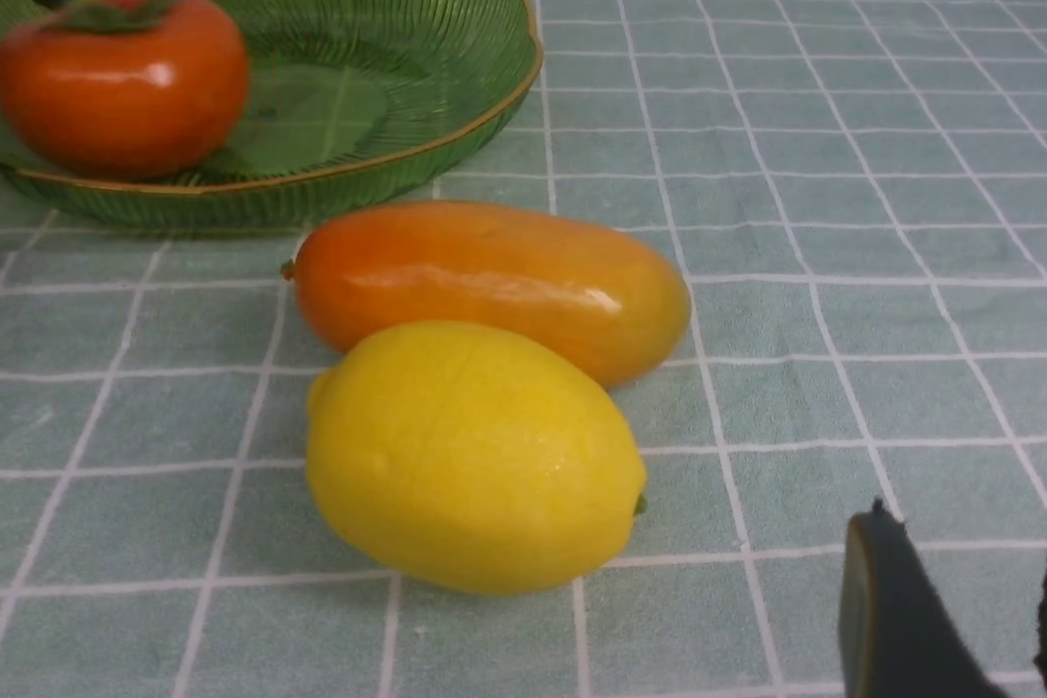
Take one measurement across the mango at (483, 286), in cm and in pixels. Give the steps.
Physical size ≈ 11.8 cm
Opposite edges: (295, 261), (689, 315)
Size in pixels = √((689 − 295)² + (315 − 261)²) = 398 px
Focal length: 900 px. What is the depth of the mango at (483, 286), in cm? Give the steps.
Depth = focal length × physical size ÷ size in pixels = 900 × 11.8 ÷ 398 = 26.7 cm
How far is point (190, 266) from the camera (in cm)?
33.1
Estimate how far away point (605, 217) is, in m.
0.369
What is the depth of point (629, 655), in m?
0.230
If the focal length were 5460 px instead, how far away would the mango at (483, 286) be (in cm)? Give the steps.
Depth = focal length × physical size ÷ size in pixels = 5460 × 11.8 ÷ 398 = 161.9 cm
